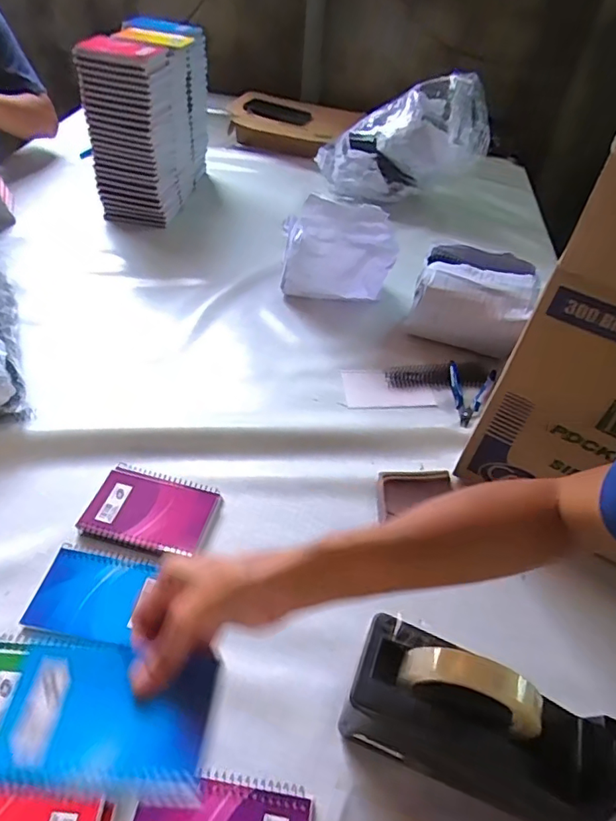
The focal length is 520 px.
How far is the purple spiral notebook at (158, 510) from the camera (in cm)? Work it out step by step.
Edges: (94, 496), (212, 529)
Physical size: about 13.7 cm
Size in pixels = sqrt((212 - 94)^2 + (529 - 496)^2) = 123 px
Distance from the camera = focal length * physical size / size in pixels = 520 * 13.7 / 123 = 57.9 cm
